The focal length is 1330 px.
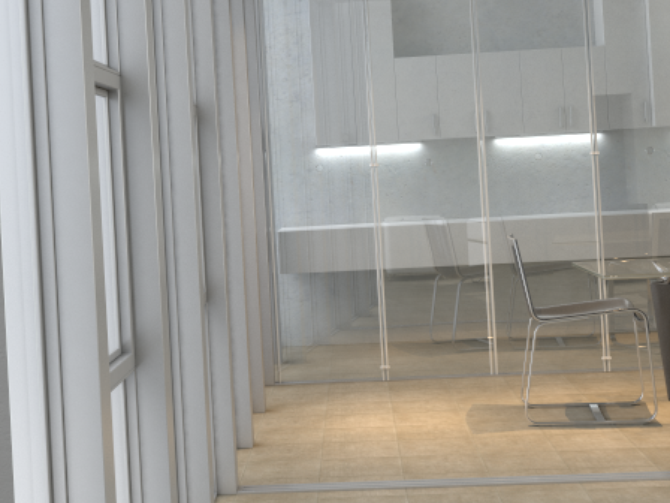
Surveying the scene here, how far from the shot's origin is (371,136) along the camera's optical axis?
26.7 ft

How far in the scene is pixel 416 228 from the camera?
820 centimetres

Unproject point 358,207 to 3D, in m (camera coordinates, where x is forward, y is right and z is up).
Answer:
(8.18, 0.14, 0.27)

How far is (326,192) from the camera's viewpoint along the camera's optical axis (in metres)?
8.19

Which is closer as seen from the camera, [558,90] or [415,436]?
[415,436]

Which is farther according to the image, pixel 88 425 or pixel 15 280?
pixel 88 425

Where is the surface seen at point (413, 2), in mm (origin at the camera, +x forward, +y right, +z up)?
(8116, 483, 1530)

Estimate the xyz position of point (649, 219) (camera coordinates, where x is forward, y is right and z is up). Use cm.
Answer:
(819, 190, 20)

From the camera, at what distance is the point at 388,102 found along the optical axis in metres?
8.14

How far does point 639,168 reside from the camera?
26.8ft

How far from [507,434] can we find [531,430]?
0.15m

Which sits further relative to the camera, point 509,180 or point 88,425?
point 509,180

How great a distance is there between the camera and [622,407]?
7.07 metres

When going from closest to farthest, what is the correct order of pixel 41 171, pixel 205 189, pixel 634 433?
1. pixel 41 171
2. pixel 205 189
3. pixel 634 433

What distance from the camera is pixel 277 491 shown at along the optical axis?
5.52 m

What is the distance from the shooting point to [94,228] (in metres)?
2.75

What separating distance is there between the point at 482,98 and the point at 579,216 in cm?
92

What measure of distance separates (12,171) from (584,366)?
6134 millimetres

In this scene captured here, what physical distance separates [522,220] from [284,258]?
1472 mm

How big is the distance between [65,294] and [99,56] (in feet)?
3.23

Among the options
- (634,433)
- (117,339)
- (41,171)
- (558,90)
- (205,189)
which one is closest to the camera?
(41,171)

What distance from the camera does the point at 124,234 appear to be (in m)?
3.59

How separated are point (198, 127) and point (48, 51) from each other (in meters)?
2.74
